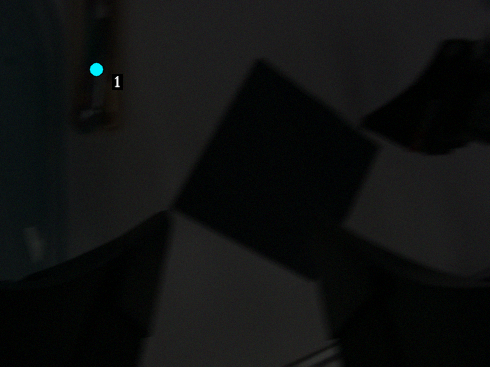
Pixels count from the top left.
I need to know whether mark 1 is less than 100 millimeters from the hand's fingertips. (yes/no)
No.
